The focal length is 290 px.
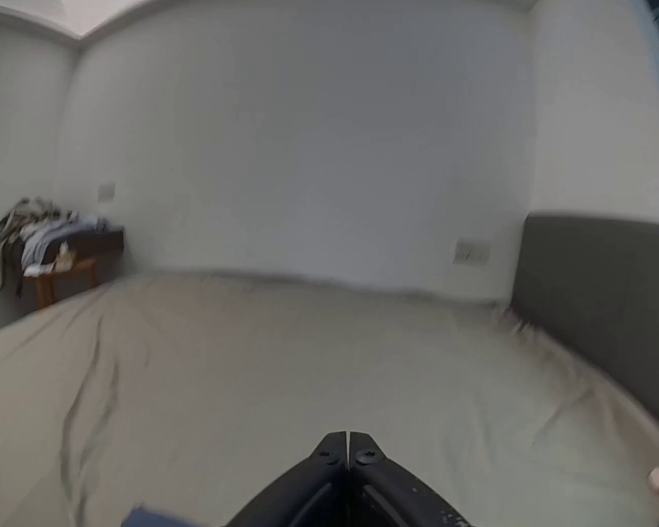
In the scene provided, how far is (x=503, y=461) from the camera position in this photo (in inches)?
12.99

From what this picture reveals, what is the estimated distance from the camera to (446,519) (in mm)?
44

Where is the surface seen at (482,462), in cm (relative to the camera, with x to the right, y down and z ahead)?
(24.0, 30.7, 33.5)

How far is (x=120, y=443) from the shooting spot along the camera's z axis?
0.32 m

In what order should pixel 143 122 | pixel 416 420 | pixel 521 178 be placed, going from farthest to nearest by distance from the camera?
1. pixel 143 122
2. pixel 521 178
3. pixel 416 420

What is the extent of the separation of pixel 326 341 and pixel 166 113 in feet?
5.26

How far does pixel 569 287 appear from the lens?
804 millimetres

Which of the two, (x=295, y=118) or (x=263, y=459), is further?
(x=295, y=118)

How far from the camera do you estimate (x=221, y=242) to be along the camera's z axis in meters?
1.48

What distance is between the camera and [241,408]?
45.9 cm

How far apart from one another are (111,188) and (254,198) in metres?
1.07

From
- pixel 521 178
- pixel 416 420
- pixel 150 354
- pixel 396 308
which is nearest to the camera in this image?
pixel 416 420

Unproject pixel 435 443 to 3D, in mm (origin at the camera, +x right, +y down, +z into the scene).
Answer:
(172, 291, 389)

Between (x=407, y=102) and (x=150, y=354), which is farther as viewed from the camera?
(x=407, y=102)

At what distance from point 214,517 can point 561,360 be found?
1.00 metres

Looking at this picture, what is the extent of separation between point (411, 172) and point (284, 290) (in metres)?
0.80

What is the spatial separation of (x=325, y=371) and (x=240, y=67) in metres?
1.58

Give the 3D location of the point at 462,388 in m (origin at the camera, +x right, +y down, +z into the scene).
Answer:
(0.297, 0.273, 0.555)

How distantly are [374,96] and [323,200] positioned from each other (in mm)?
579

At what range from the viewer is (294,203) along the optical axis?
1.40 metres

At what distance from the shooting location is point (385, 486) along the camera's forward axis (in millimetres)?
61

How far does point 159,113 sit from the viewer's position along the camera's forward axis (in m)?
1.42
